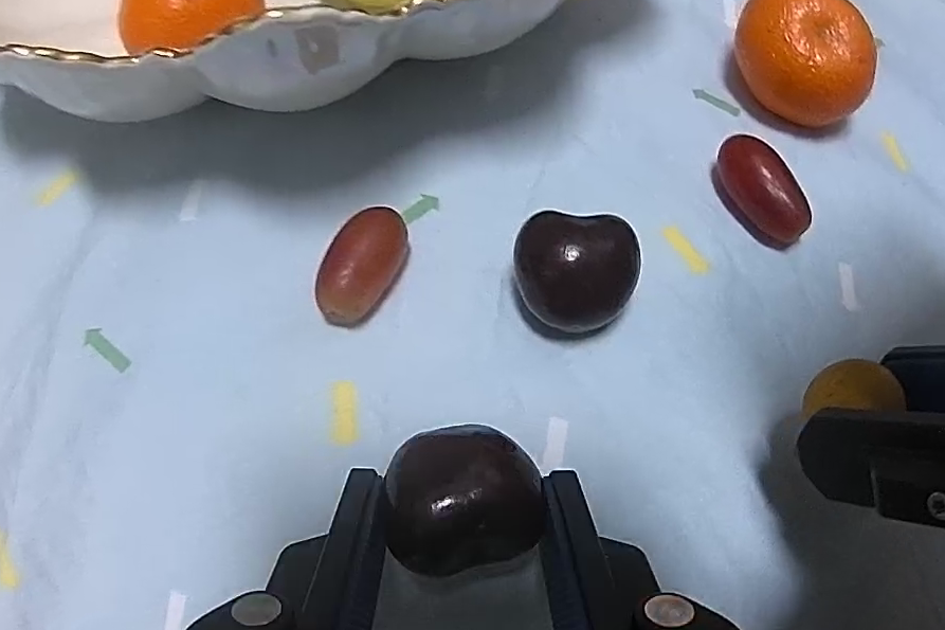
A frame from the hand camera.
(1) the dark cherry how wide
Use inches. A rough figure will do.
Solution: Around 1 inch.
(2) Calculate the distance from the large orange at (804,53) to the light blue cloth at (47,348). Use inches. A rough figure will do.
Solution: Around 9 inches.
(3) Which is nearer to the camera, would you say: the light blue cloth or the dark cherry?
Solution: The dark cherry.
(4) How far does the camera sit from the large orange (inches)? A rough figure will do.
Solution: Around 6 inches.
